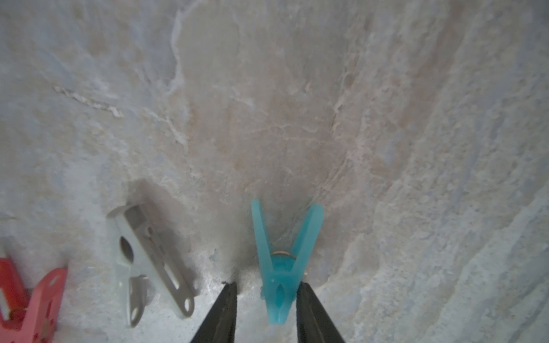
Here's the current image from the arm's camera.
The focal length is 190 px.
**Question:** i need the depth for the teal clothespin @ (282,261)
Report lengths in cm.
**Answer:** 8.8 centimetres

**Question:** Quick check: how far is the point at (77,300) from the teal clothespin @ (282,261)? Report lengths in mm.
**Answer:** 107 millimetres

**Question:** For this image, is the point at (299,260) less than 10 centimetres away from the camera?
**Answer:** yes

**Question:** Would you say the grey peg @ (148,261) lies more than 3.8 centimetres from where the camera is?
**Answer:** yes

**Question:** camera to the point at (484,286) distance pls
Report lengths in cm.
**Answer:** 10.2 centimetres

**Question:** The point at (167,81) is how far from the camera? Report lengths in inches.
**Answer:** 3.0 inches

